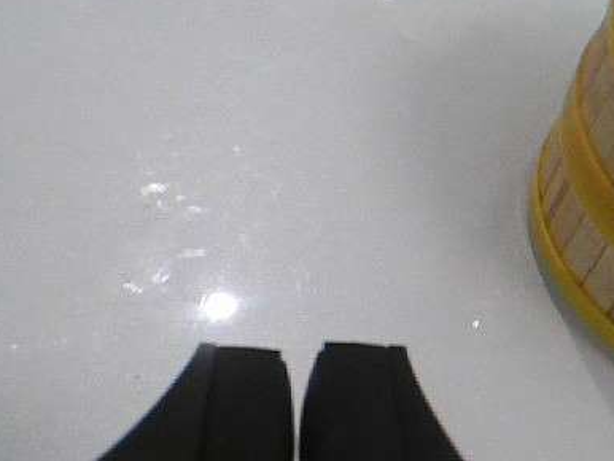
### Find the distance between point 581,135 and point 239,169. I need it in mm. Tell me briefly.
Roughly 174 millimeters.

### I'd like the distance from the camera to point 570,251. I need it in mm. Answer in a sentence.
Point 570,251 sits about 373 millimeters away.

### What's the camera depth reading for point 570,253 in mm? Tell me briefly.
Looks like 374 millimeters.

### How far would I have to move to get from point 570,253 to point 562,58 in a straight line in mm? Tell me briefly.
Approximately 174 millimeters.

### How far from the camera would you say point 212,77 is in mm? Answer in a sentence.
It's about 464 millimeters away.

